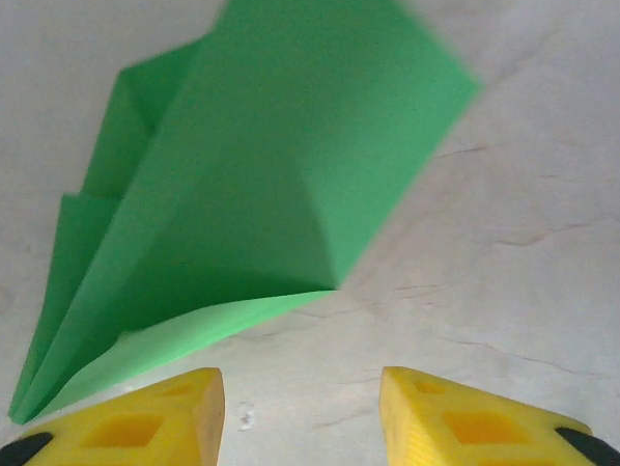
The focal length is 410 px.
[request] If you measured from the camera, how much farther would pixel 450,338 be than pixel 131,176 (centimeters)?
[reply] 4.1 cm
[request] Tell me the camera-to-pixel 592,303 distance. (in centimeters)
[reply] 21.3 cm
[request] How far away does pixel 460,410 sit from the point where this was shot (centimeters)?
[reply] 7.1 cm
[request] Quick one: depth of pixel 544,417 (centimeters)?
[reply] 6.8 cm
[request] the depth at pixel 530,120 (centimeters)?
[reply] 19.6 cm
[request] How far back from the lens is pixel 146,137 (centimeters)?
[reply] 15.4 cm
